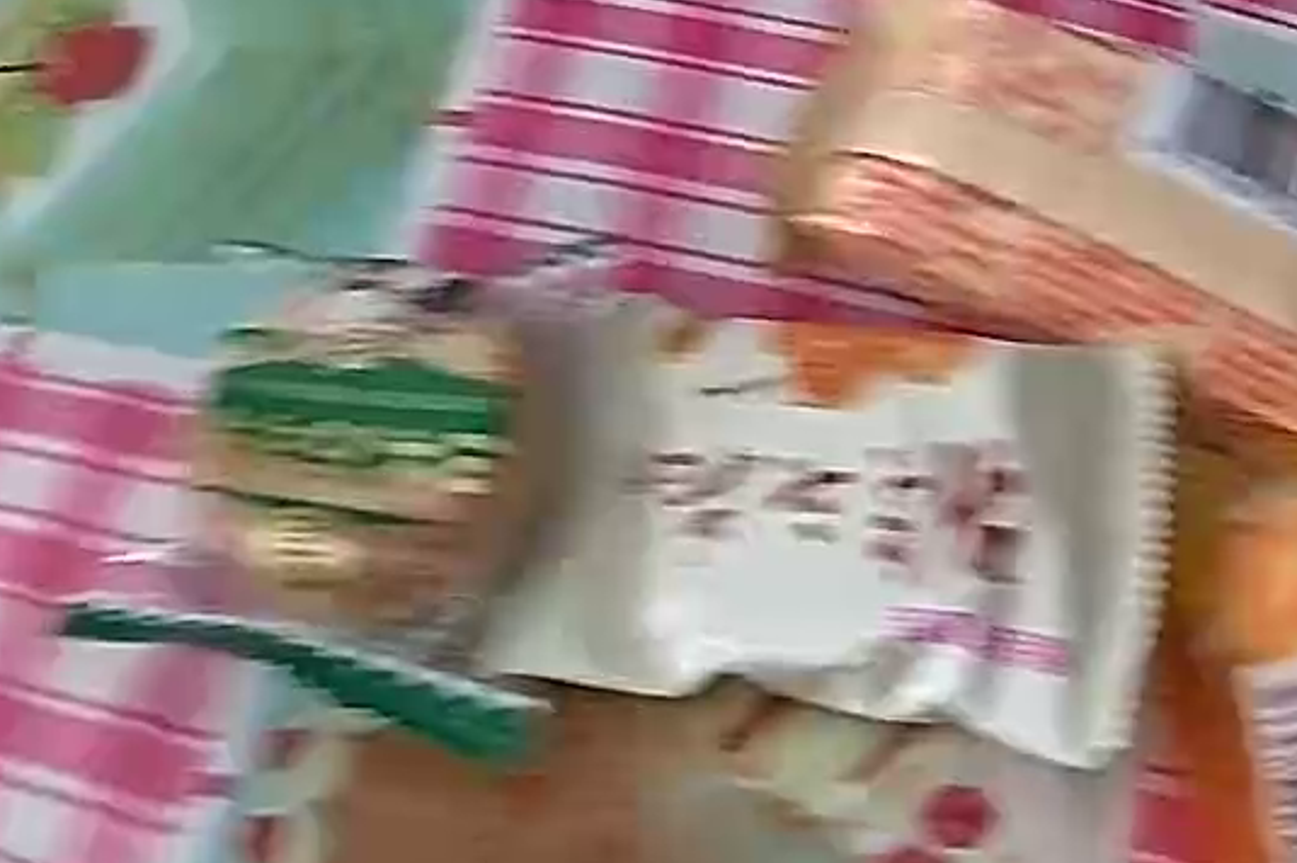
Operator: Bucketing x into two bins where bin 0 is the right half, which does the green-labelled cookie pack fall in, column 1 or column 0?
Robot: column 1
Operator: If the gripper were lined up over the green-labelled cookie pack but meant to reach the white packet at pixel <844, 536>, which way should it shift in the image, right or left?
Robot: right
